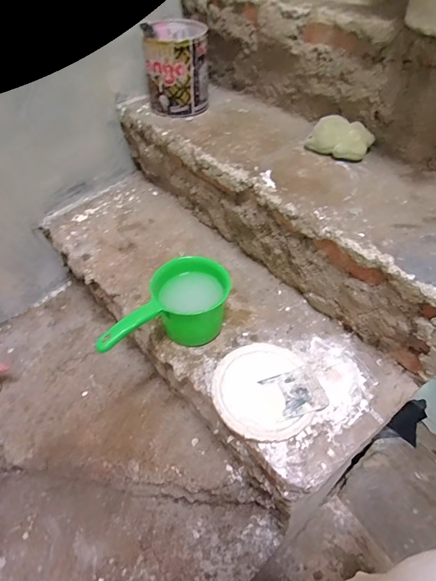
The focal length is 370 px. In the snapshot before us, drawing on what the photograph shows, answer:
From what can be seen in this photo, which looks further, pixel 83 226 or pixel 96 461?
pixel 83 226

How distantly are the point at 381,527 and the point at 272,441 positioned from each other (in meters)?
0.889

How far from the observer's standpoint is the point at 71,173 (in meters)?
0.908

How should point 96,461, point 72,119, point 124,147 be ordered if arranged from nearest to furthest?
point 96,461 → point 72,119 → point 124,147

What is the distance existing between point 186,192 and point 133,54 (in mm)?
331

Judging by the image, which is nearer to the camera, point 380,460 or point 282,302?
point 282,302

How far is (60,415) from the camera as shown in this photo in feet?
2.683

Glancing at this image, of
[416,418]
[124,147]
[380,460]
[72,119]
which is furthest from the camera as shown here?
[416,418]

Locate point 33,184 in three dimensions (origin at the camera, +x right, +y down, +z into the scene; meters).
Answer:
(-0.437, -0.252, 0.866)

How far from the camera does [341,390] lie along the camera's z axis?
0.622 m

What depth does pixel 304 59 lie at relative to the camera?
71.2 centimetres

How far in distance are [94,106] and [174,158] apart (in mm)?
253

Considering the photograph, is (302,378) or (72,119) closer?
(302,378)

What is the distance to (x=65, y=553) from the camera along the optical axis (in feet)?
2.640

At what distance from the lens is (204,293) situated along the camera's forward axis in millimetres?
642

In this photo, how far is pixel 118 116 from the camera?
87.6cm

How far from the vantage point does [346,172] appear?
2.277ft

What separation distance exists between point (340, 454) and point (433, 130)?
550 millimetres

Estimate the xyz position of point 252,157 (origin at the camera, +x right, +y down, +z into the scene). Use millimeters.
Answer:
(68, -262, 726)

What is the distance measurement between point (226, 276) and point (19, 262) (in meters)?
0.599

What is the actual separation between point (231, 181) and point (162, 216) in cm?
27.3

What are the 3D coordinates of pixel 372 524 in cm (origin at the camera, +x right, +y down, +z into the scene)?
(48.6, 73.5, 115.6)

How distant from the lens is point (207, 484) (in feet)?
2.367
